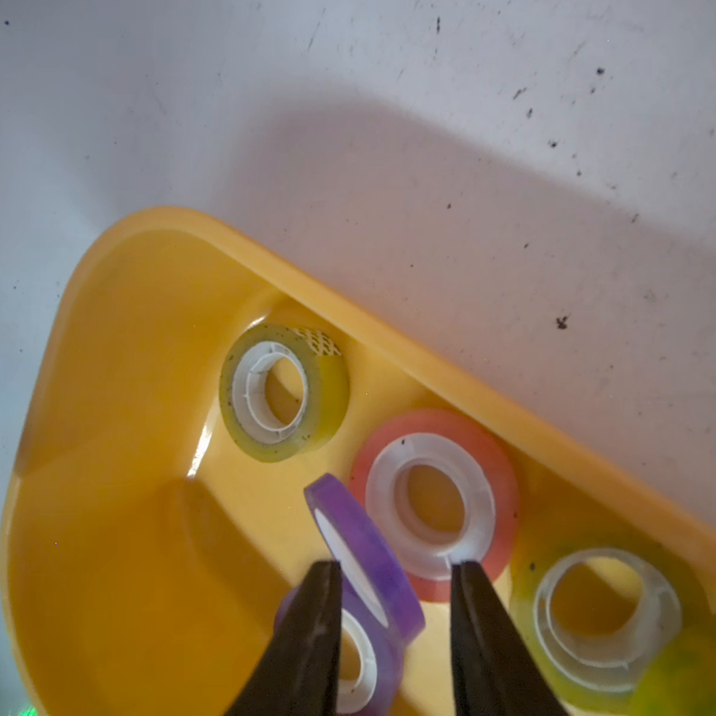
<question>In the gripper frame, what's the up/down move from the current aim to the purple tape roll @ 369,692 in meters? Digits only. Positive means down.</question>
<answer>0.079</answer>
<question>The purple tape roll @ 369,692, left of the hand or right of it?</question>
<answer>left</answer>
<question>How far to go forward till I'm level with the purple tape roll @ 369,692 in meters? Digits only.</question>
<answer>0.017</answer>
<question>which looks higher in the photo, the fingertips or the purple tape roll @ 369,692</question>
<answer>the fingertips</answer>
